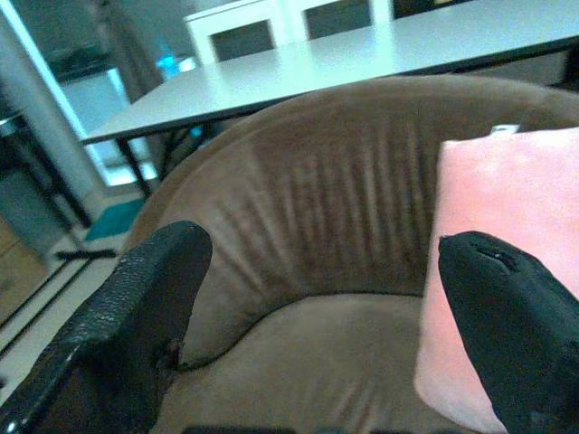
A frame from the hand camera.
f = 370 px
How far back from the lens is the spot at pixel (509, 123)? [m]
0.544
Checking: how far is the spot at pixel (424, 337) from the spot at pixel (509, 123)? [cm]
33.9
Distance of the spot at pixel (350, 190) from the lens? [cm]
64.9
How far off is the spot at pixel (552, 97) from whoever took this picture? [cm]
53.9
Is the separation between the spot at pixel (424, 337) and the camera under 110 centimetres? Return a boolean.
true
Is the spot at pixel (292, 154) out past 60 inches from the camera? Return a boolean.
false
